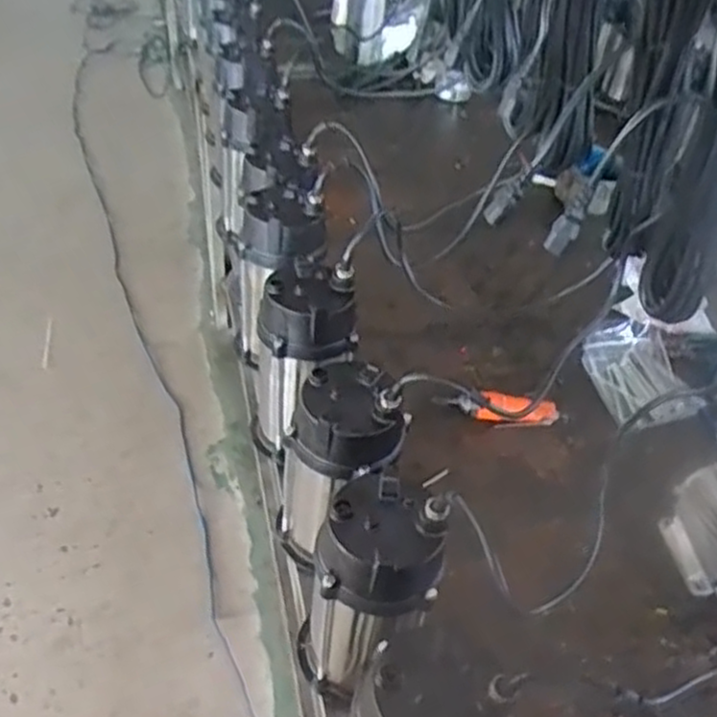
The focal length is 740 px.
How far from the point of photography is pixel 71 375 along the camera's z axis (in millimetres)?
2182

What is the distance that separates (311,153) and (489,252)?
507mm

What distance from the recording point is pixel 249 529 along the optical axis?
1820 mm

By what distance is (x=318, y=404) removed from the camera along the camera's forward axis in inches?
30.60

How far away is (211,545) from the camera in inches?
70.43

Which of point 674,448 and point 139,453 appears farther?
point 139,453

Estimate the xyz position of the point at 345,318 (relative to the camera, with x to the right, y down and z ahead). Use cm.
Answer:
(-1.7, -4.4, 90.4)

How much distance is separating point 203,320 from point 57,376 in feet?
1.670

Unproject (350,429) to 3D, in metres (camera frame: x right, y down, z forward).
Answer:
(-0.008, 0.074, 0.736)

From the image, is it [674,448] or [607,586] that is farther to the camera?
[674,448]

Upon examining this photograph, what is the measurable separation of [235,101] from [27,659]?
121.2 cm

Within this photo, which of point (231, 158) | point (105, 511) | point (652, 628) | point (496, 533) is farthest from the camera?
point (105, 511)

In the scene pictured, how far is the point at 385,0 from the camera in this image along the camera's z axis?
1767 millimetres

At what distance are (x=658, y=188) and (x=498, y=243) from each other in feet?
2.388

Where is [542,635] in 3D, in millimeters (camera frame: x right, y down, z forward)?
(216, 325, 829)

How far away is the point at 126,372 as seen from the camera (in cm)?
224.4

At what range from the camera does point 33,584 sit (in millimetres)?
1658

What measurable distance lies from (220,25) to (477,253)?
0.686 meters

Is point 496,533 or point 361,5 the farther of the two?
point 361,5

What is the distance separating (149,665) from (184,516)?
0.421 meters

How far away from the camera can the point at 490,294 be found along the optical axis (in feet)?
4.399

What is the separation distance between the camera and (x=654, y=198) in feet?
2.679

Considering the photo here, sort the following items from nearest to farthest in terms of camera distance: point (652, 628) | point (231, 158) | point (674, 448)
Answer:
point (652, 628), point (674, 448), point (231, 158)
